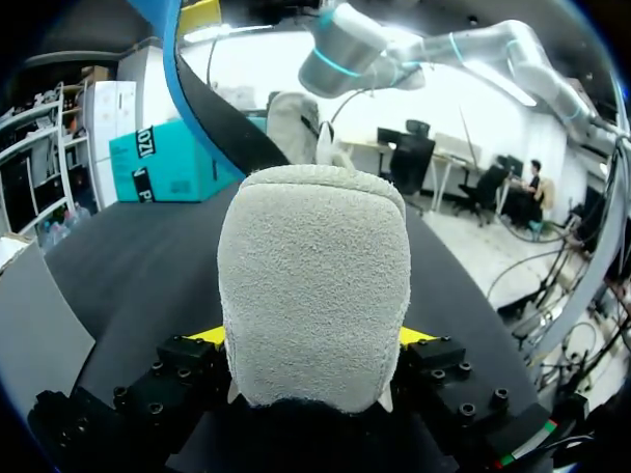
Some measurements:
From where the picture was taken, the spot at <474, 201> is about 102.3 in away.
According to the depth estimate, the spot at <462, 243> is 78.2 in from the camera.
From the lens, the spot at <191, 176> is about 13.4 in away.
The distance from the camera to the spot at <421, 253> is 10.2 in.
